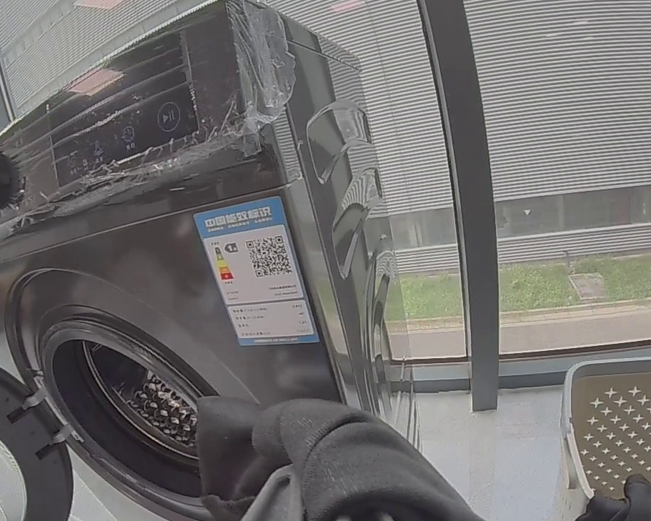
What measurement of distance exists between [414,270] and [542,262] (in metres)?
0.323

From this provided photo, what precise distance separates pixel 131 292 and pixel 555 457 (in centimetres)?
89.0

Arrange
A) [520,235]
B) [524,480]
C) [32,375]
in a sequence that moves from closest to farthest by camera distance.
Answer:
[32,375]
[524,480]
[520,235]

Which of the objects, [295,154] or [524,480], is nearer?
[295,154]

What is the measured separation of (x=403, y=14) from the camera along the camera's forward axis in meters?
0.688

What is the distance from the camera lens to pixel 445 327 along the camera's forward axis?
0.967 metres

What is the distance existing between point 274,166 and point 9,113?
59.88 inches

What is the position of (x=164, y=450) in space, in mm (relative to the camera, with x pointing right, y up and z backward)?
(-266, -315, -538)

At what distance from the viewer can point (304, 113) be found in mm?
264

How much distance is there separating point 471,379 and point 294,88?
826mm

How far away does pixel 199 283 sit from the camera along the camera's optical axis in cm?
26.9

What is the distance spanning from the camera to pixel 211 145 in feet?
0.695

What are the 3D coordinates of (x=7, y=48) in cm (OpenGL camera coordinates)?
(-118.2, 81.5, -99.8)

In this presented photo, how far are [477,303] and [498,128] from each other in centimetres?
38.4

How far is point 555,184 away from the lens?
761 mm

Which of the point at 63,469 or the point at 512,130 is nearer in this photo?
the point at 63,469

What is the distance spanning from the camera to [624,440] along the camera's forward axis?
1.622 feet

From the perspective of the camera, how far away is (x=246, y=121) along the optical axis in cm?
20.0

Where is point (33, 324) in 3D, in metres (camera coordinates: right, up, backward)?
(-0.370, -0.079, -0.389)

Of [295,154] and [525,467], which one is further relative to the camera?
[525,467]

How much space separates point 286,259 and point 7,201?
0.954 ft

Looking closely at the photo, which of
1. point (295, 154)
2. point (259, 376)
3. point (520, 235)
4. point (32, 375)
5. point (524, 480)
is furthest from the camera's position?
point (520, 235)

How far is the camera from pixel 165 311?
0.293 meters
